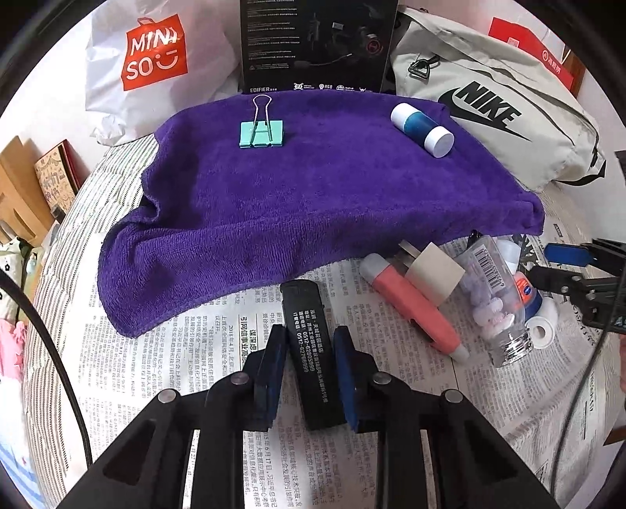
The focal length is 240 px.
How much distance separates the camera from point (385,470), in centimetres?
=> approximately 4.2 cm
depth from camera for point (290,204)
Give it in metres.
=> approximately 0.168 m
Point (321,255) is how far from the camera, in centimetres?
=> approximately 13.8 cm
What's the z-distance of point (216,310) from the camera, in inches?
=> approximately 5.2 in
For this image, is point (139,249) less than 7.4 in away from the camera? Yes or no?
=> yes
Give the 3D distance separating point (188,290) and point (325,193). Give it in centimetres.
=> approximately 11.8 cm
